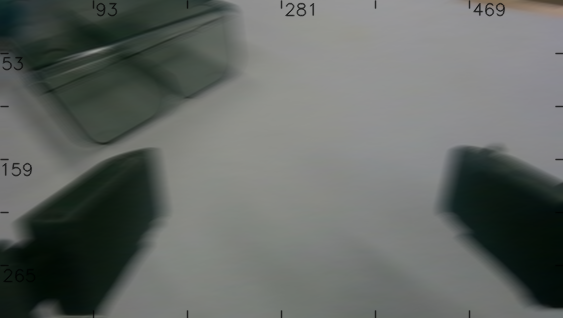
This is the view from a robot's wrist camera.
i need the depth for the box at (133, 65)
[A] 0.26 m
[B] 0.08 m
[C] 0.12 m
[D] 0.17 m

[D]

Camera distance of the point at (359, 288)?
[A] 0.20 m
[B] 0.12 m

[B]

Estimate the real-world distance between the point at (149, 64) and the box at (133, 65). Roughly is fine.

0.01 m

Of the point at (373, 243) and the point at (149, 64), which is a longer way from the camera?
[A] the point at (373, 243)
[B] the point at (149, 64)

[B]

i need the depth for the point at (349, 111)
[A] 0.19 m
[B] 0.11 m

[A]

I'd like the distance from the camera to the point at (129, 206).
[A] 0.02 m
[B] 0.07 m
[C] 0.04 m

[B]

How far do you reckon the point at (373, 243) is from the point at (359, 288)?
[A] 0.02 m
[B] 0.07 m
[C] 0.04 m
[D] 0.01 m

[A]

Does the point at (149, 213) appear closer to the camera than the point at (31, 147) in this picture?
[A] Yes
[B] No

[A]

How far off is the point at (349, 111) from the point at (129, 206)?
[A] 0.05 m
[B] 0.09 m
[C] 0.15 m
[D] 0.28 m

[C]

